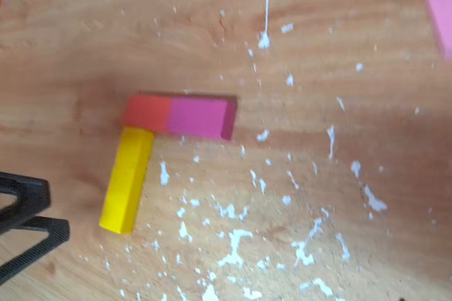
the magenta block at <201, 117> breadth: 3 cm
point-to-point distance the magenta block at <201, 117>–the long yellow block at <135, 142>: 8 cm
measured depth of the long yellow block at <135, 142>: 29 cm
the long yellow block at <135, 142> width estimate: 3 cm
